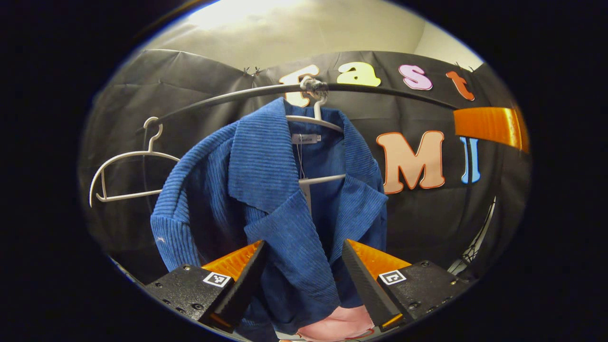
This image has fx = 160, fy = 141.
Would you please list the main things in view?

Blue jacket, white hangers, dark rail, colourful letters, black backdrop, gripper fingers, pink fabric

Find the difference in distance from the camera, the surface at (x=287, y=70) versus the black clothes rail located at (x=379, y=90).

62.8 cm

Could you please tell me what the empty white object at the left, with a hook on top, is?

It is a clothes hanger.

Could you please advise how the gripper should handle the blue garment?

Grip the fabric gently and avoid tugging, so that it doesn't stretch or slip off its hanger.

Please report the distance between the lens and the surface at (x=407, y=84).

50.3 cm

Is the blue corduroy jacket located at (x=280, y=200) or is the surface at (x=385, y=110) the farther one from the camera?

the surface at (x=385, y=110)

